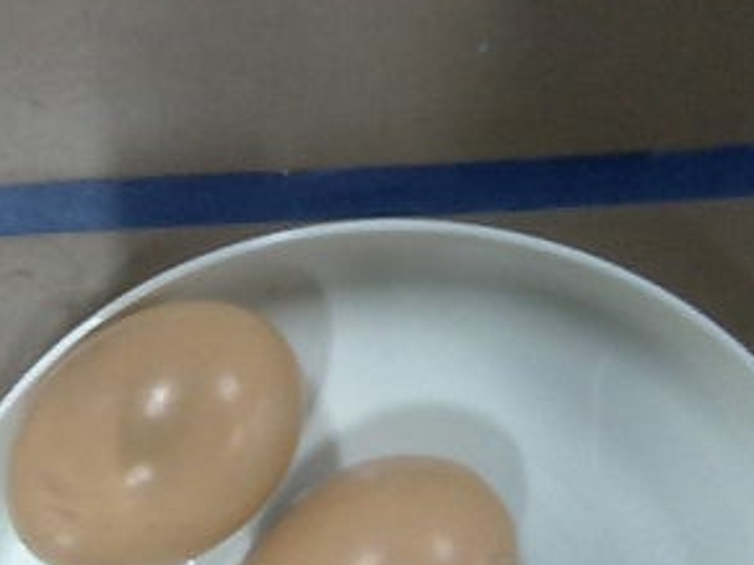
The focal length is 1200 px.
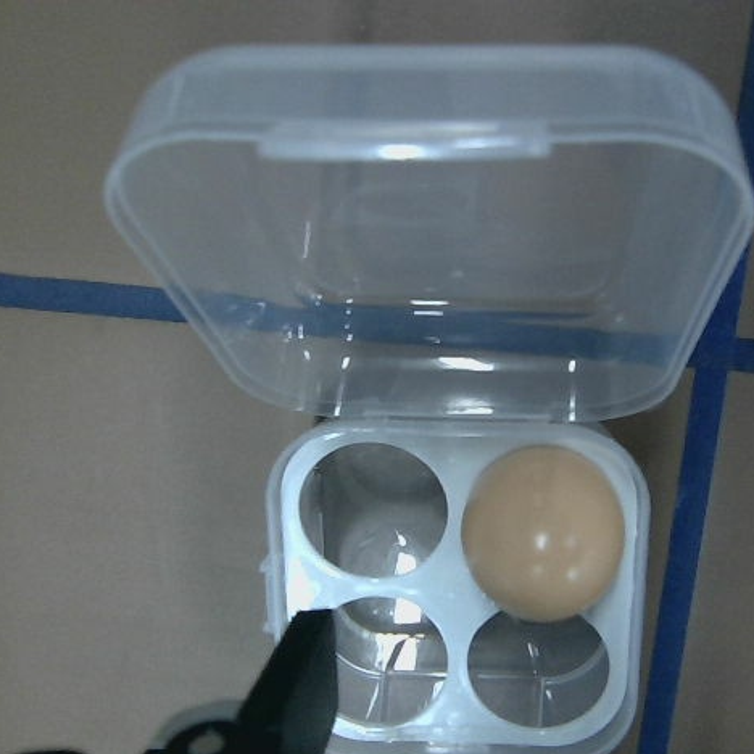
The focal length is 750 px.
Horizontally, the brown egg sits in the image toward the right.
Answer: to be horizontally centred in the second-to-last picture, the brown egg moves right.
